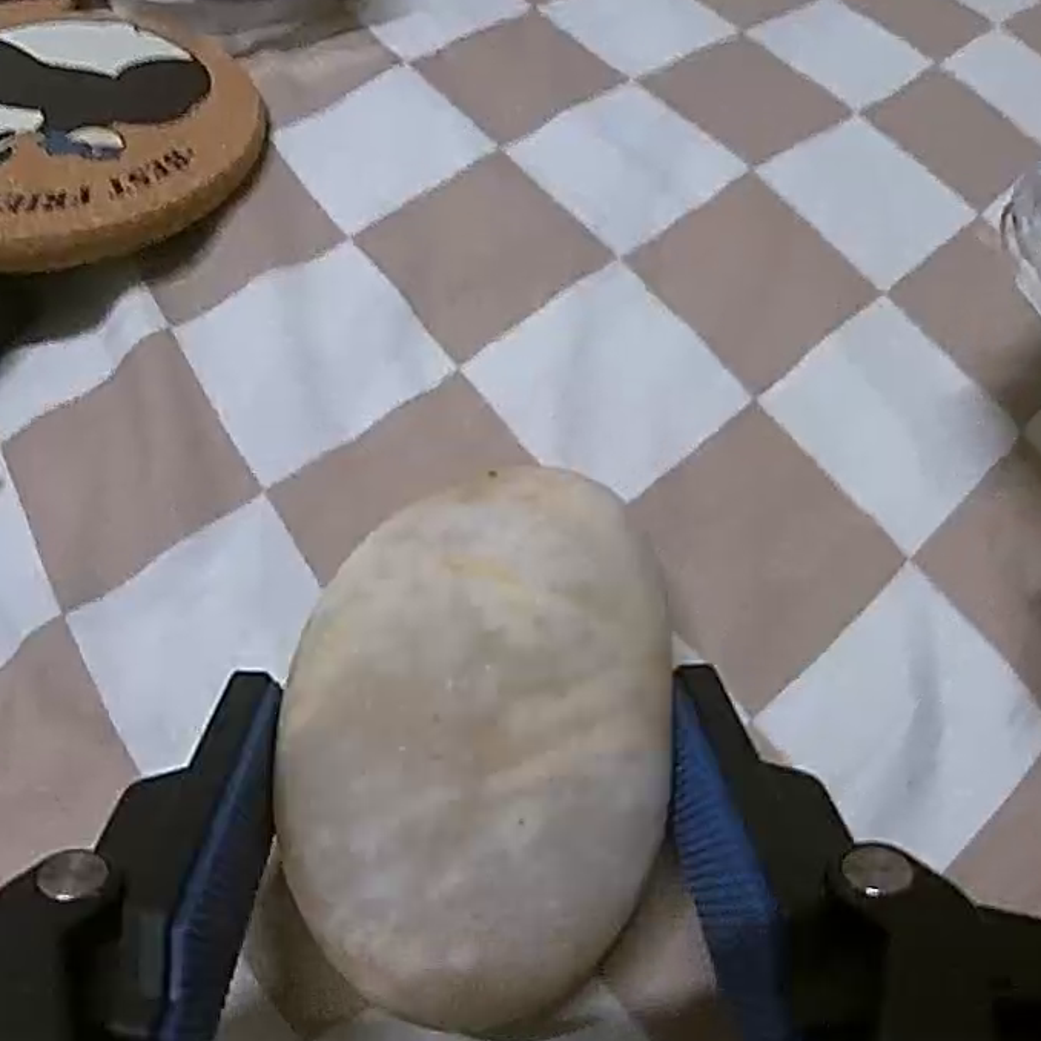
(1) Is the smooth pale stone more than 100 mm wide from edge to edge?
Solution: No
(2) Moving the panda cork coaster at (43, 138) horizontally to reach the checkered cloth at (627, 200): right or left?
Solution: Right
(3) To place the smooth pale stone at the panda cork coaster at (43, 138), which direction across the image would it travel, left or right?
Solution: Left
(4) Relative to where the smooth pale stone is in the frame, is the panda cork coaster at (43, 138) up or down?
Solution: Up
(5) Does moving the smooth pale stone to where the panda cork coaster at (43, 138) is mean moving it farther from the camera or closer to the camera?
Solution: Farther
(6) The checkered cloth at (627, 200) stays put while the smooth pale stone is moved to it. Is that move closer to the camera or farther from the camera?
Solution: Farther
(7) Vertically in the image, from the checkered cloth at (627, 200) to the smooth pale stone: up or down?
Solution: Down
